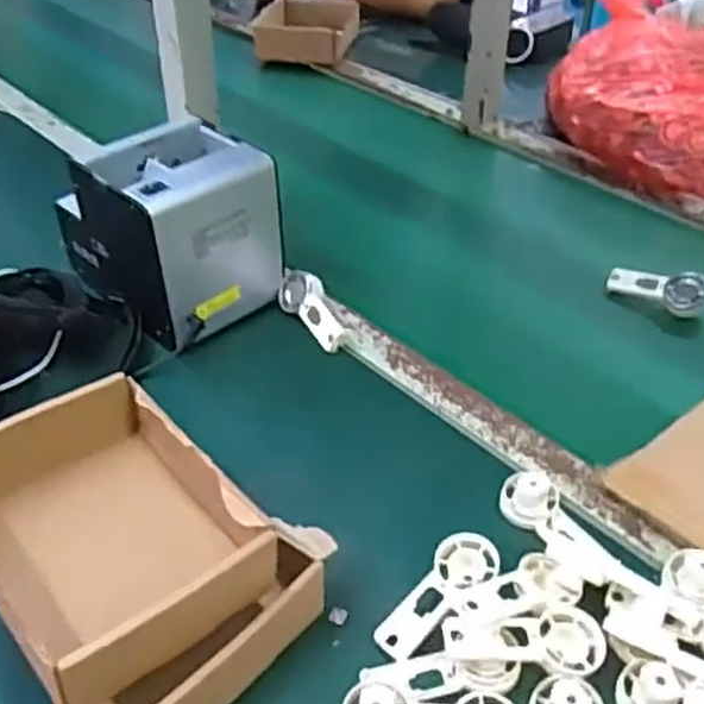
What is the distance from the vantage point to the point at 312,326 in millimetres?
711

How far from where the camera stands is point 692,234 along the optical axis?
87.9 centimetres

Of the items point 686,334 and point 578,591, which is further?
point 686,334

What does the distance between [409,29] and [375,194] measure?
0.392 meters

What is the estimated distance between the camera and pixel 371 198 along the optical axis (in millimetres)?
1170

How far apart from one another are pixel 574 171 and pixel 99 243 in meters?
0.590

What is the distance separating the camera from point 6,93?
3.841 feet

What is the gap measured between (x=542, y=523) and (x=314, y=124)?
2.834 feet

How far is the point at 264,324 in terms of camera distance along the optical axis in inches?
28.82

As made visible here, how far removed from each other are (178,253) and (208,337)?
0.084 metres

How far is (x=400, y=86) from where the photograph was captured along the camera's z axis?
119.5 centimetres

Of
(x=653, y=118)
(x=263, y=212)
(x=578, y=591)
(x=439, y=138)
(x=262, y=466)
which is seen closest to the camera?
(x=578, y=591)

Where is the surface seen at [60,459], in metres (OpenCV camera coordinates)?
(-0.187, 0.069, 0.513)

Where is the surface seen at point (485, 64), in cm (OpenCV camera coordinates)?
(17.2, -37.0, 103.2)

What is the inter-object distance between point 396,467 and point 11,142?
90.5 cm

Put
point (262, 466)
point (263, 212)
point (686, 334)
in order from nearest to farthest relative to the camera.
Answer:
point (262, 466) < point (263, 212) < point (686, 334)

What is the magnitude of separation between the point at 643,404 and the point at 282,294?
0.356 meters

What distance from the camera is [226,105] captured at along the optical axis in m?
1.303

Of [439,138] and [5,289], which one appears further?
[439,138]

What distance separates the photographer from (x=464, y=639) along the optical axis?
0.456 metres

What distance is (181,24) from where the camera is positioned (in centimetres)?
71.6

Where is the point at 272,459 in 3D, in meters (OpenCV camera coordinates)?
(-0.058, 0.079, 0.587)
